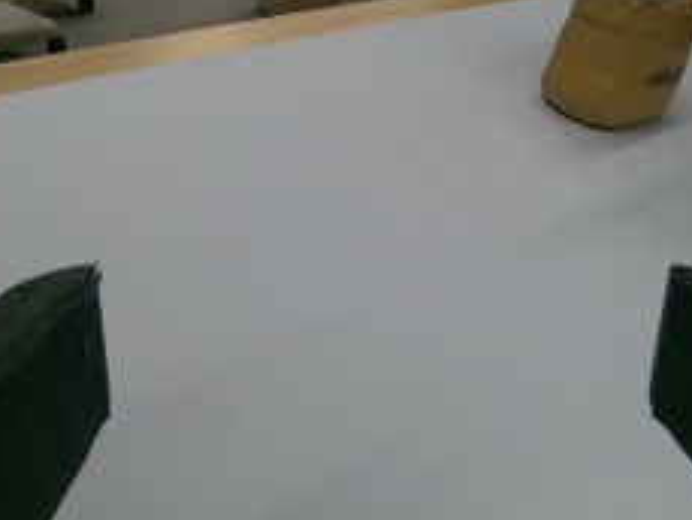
**Question:** Who is nearer to the camera, the surface at <491, 10> or the surface at <22, 352>?
**Answer:** The surface at <22, 352>.

**Question:** Q: distance between the surface at <306, 234> and the surface at <491, 10> in cm? No need to be exact.
**Answer:** 35 cm.

**Question:** Give the depth of the surface at <19, 80> relative to the camera. I need it in cm. No need to be exact.
**Answer:** 44 cm.

